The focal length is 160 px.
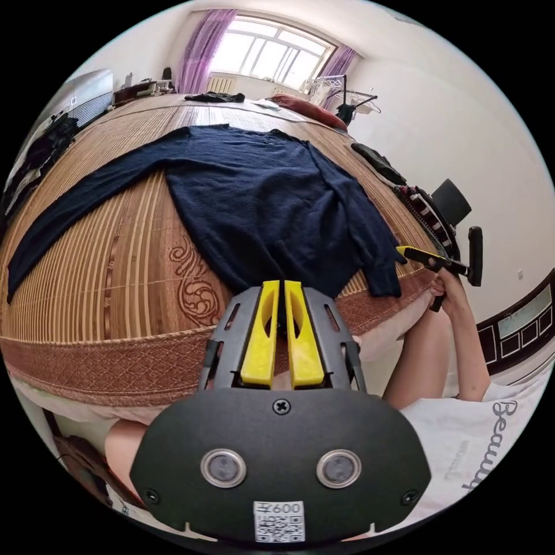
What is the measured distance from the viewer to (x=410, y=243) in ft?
1.624

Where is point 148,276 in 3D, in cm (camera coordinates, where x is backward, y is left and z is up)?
(-17.4, 17.3, 0.9)

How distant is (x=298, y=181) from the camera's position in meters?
0.406

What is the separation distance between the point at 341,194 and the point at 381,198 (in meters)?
0.304

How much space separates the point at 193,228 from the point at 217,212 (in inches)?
1.99

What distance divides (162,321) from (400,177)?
1.423 m

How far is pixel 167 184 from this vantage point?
24.6cm

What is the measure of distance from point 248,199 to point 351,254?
9.50 inches

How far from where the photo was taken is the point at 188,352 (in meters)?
0.157

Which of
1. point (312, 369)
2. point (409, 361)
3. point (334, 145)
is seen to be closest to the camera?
point (312, 369)

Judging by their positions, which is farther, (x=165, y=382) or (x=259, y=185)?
(x=259, y=185)

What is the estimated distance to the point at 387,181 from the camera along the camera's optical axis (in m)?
0.755

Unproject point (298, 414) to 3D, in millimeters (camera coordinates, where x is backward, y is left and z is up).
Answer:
(-44, -6, -43)

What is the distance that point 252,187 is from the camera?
30.7 cm

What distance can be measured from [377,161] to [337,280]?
97.7 cm

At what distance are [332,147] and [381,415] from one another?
109.5 cm

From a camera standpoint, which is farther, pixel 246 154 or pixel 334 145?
pixel 334 145

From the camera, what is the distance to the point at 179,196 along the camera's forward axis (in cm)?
23.3

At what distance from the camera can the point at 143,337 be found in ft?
0.466

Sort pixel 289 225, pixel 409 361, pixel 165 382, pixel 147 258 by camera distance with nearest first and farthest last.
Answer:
1. pixel 165 382
2. pixel 147 258
3. pixel 289 225
4. pixel 409 361

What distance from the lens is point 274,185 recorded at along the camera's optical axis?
1.131 ft

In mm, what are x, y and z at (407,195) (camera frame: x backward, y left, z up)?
(-697, -740, 509)

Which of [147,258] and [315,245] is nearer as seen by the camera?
[147,258]
